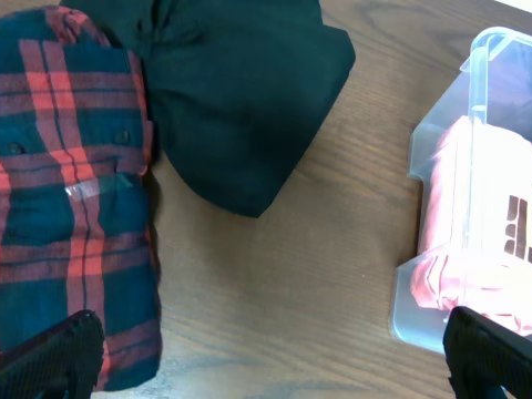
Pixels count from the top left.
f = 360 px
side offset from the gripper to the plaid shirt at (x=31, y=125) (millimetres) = 175 to the left
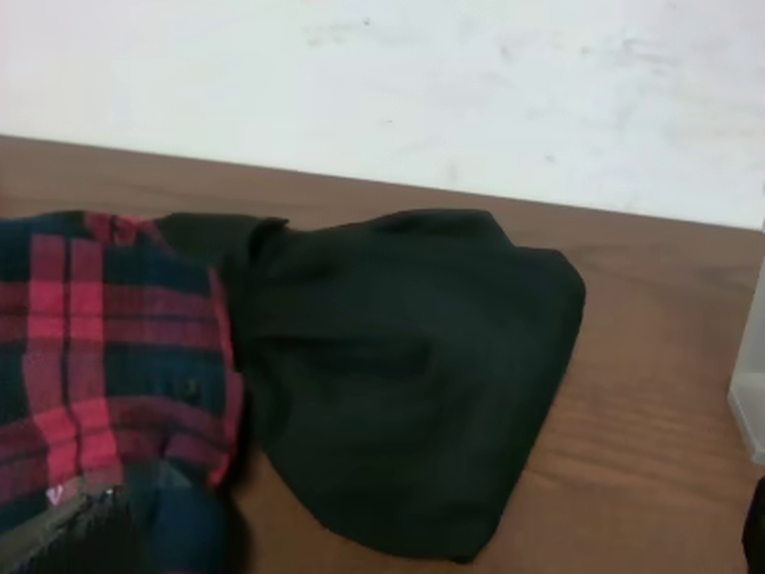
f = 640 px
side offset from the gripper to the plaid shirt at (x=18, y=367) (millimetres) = 157 to the left
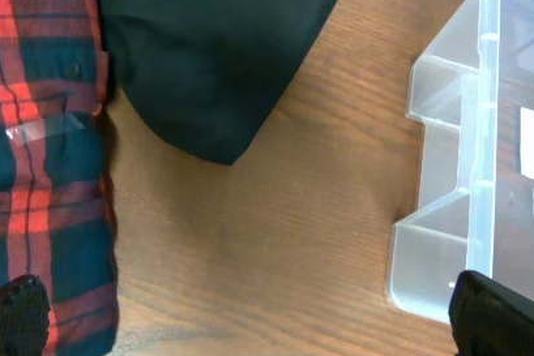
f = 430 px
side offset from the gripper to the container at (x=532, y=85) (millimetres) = 288 to the right
